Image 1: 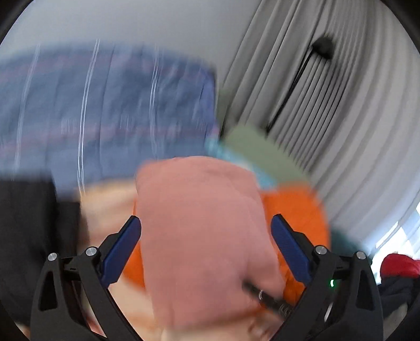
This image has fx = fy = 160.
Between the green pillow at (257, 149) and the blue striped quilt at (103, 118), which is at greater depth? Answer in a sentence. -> Of the green pillow at (257, 149) and the blue striped quilt at (103, 118), the one with the larger depth is the green pillow.
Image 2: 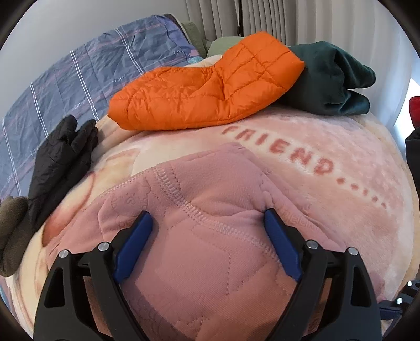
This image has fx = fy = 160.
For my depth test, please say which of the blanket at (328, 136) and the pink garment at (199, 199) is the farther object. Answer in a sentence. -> Comparing how far the blanket at (328, 136) and the pink garment at (199, 199) are from the camera, the farther is the blanket.
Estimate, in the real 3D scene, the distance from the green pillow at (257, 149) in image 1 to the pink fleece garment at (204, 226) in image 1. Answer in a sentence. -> The green pillow at (257, 149) in image 1 and the pink fleece garment at (204, 226) in image 1 are 71.0 cm apart.
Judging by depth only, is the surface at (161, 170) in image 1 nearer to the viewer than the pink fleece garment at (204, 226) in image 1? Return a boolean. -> False
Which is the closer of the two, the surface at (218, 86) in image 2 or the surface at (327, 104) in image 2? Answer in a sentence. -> Measured from the camera, the closer of the surface at (218, 86) in image 2 and the surface at (327, 104) in image 2 is the surface at (327, 104) in image 2.
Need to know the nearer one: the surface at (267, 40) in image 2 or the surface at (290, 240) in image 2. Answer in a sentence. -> Depth-wise, of the surface at (267, 40) in image 2 and the surface at (290, 240) in image 2, the nearer is the surface at (290, 240) in image 2.
